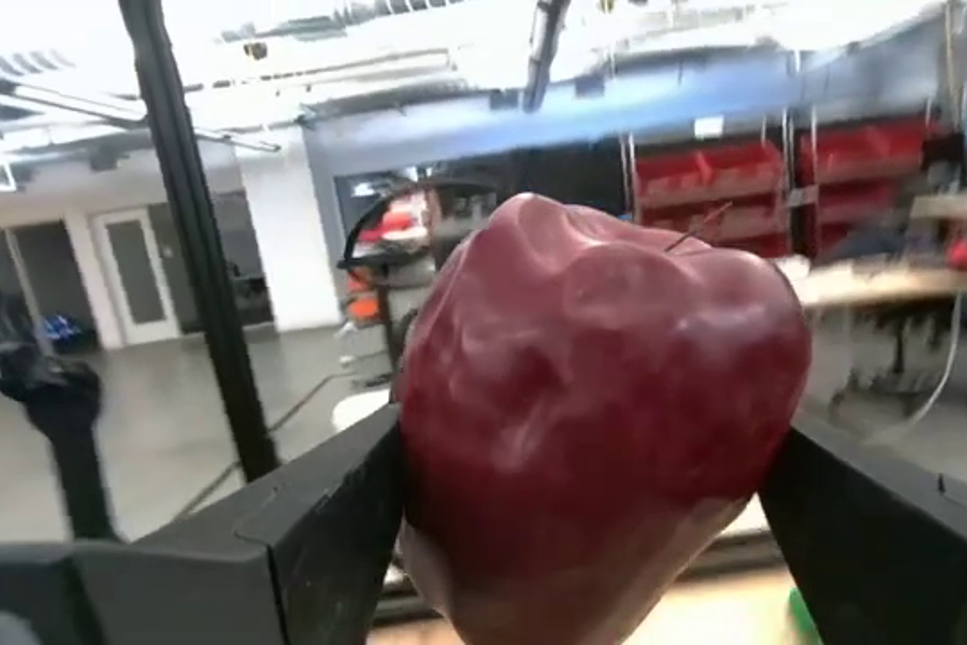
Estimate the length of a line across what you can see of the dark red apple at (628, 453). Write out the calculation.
Actual size ≈ 5.7 cm
Opposite edges: (397, 389), (754, 489)
Size in pixels = √((754 − 397)² + (489 − 389)²) = 371 px
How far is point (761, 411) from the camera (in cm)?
8.0
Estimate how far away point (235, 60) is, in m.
4.068
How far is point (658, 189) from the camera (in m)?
4.367
